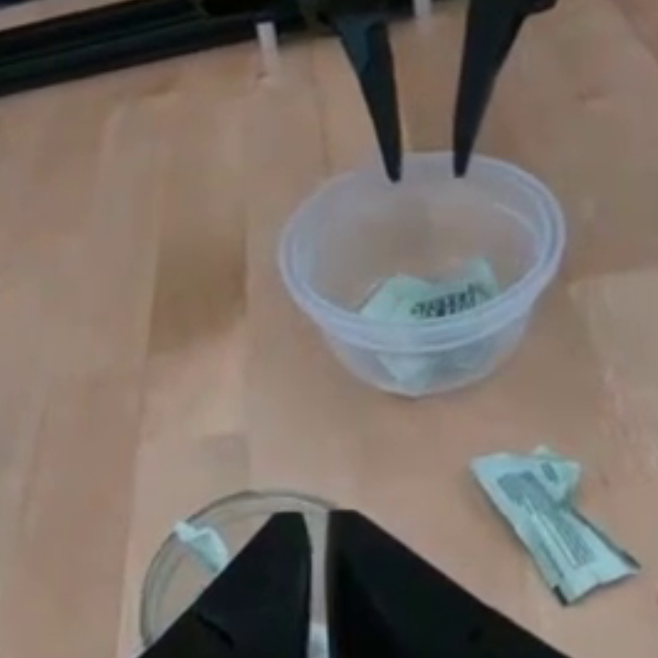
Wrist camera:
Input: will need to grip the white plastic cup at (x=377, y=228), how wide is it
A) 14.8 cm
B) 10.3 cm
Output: B)
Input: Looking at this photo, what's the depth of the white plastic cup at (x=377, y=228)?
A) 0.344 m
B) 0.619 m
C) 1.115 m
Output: A)
